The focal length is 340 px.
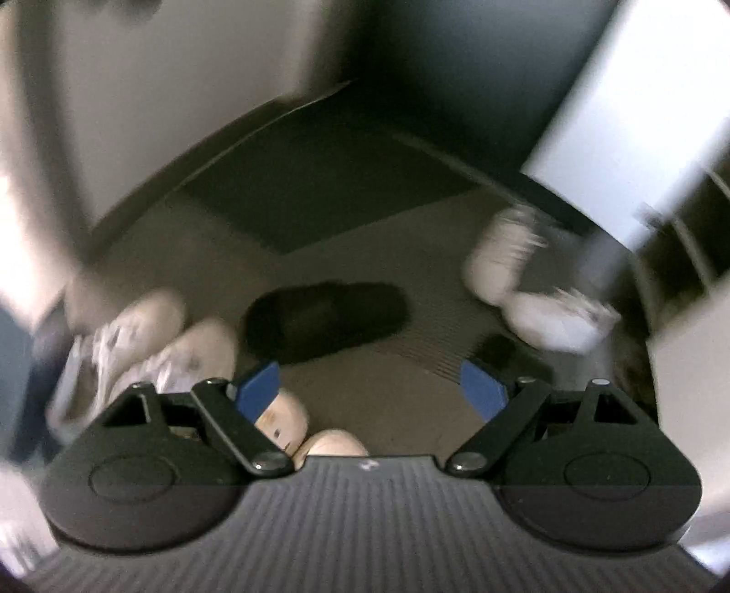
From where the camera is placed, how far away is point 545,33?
659 mm

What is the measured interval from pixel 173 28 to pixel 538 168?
97.8cm

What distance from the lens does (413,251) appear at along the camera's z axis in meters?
0.71

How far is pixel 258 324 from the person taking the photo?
20.85 inches

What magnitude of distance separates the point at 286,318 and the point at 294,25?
2.342 ft

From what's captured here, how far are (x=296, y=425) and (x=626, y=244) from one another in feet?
3.19

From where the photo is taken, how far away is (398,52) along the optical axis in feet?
2.83

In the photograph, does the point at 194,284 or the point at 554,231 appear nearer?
the point at 194,284

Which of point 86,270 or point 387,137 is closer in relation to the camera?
point 86,270

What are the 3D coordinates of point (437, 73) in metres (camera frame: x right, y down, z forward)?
(0.203, -0.645, 0.872)

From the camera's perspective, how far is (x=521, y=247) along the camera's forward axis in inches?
27.39

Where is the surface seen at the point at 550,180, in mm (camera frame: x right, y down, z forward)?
(515, -307, 850)

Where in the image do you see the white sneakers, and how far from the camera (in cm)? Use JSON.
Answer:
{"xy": [557, 319], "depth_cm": 63.0}

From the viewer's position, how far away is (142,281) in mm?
515

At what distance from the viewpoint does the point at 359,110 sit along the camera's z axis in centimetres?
102.0

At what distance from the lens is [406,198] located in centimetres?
81.5

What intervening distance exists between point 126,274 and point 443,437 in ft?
2.02
